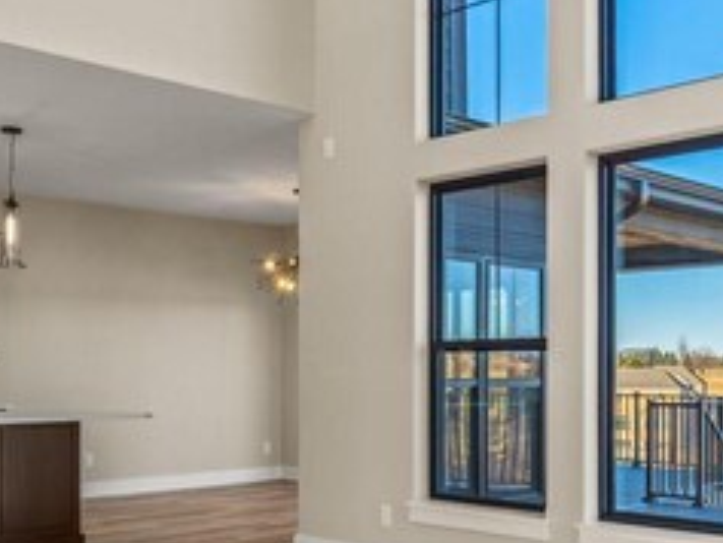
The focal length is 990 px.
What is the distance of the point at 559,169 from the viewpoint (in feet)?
16.3

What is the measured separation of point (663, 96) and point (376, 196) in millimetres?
1805

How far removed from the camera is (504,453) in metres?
5.28

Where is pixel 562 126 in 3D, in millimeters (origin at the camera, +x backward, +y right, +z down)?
(-4960, 989, -691)

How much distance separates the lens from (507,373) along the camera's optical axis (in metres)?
5.32

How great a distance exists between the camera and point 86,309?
9281 millimetres

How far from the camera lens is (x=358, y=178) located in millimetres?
5940

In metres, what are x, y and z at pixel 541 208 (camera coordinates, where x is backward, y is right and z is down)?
(-5.22, 0.94, -0.31)

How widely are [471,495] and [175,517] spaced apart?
3.33m

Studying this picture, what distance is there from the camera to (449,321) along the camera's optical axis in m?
5.57

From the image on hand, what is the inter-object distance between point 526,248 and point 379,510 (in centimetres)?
173

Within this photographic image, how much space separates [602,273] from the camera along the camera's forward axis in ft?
15.9

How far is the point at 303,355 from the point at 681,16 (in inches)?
114

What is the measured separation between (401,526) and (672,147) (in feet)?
8.23

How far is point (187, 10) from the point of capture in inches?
223

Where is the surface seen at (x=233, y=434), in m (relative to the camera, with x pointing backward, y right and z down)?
(-10.25, -1.33, 1.72)

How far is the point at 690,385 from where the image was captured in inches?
182

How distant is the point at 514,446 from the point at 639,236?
50.5 inches
